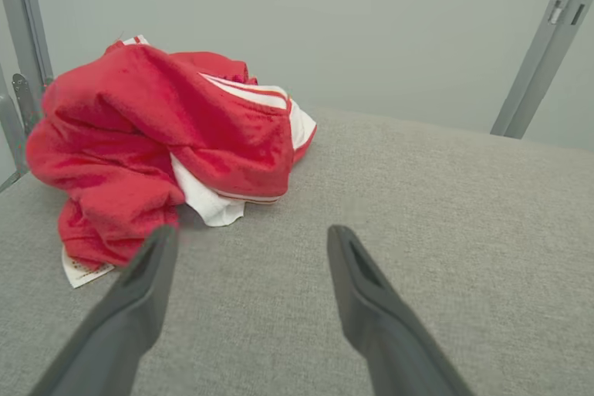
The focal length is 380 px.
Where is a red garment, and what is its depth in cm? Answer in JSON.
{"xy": [157, 137], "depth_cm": 24.5}
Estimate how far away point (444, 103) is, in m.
0.74
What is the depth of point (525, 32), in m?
0.65
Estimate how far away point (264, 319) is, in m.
0.21
